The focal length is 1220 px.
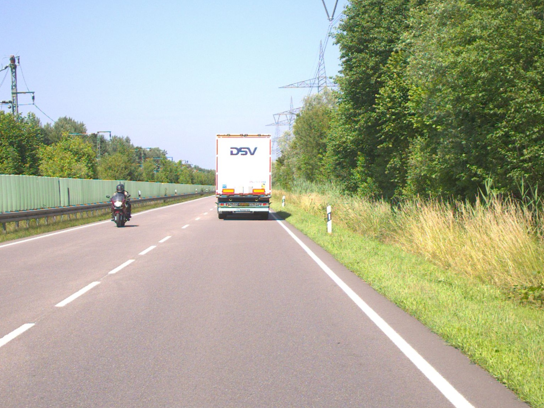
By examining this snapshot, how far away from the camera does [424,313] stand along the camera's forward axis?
14381 millimetres

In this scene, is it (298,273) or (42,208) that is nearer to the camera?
(298,273)

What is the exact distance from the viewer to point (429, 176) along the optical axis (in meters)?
39.8

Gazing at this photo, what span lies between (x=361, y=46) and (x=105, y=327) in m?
32.9

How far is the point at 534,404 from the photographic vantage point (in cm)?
858

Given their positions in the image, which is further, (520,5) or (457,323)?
(520,5)

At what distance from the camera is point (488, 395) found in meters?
9.17

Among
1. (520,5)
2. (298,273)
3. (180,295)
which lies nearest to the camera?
(180,295)

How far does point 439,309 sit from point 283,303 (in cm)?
230

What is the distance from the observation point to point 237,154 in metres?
55.5

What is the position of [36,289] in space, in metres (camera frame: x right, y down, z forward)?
(-3.49, 1.26, 18.11)

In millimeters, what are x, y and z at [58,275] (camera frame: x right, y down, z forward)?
(-3653, 1219, 20857)

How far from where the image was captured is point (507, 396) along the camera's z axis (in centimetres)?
920

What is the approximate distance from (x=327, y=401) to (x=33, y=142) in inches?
2013

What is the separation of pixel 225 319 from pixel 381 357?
362 centimetres

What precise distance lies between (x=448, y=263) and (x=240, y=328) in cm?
1109

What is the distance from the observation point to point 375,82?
1769 inches

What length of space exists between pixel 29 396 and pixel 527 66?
1934cm

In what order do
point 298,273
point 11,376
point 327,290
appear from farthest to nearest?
1. point 298,273
2. point 327,290
3. point 11,376

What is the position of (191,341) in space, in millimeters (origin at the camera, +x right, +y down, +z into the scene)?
(-804, 1367, 12280)

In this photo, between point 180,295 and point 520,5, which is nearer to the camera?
point 180,295

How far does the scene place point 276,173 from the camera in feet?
182

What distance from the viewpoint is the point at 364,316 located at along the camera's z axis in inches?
574
